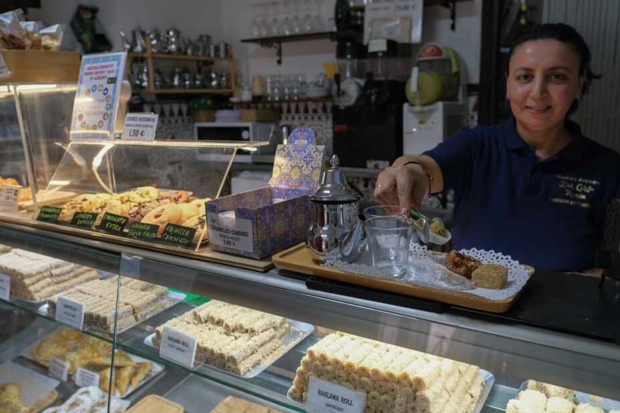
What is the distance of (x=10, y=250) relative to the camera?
2.23 meters

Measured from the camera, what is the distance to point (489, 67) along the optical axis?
3975mm

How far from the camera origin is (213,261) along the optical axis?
138 centimetres

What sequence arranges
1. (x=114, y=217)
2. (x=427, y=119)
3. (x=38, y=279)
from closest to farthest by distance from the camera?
(x=114, y=217) → (x=38, y=279) → (x=427, y=119)

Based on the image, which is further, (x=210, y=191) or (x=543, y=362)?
(x=210, y=191)

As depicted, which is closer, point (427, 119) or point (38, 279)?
point (38, 279)

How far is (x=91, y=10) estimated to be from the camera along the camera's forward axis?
5237 mm

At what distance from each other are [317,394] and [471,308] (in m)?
0.50

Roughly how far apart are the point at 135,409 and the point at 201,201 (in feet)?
2.82

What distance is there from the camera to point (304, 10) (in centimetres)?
538

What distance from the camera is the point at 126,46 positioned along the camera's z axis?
5.19 metres

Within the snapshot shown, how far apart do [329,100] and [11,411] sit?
12.4ft

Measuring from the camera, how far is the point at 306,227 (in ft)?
4.81

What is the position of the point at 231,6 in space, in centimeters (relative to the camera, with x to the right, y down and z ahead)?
(-93, -238, 621)

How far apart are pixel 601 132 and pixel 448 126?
1.29 meters

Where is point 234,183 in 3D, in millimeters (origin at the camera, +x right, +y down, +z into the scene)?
(-749, -229, 5137)

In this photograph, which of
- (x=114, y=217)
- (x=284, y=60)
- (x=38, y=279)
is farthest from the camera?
(x=284, y=60)

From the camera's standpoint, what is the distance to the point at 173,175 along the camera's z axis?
6.76ft

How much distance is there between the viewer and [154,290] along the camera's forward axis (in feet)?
5.87

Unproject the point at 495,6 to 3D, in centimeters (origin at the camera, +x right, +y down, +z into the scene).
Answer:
(138, -149, 384)

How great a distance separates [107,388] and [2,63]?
1.41m

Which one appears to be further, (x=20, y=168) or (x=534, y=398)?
(x=20, y=168)

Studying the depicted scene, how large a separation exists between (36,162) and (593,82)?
3.08 metres
